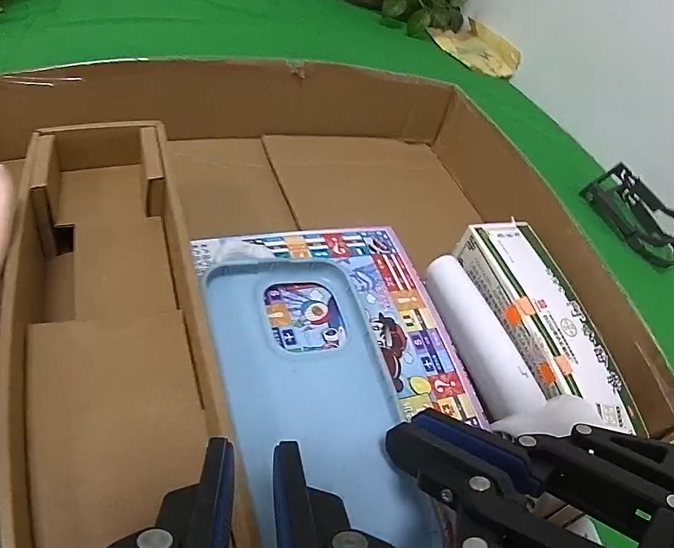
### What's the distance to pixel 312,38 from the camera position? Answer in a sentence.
The depth of pixel 312,38 is 62.2cm.

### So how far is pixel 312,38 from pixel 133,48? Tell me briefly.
Straight-line distance, pixel 312,38 to pixel 133,48: 26.5cm.

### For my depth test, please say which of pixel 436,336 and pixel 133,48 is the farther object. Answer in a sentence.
For pixel 436,336 versus pixel 133,48, the deeper object is pixel 133,48.

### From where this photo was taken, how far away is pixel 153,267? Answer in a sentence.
In camera coordinates, pixel 153,267 has a depth of 20.0cm.

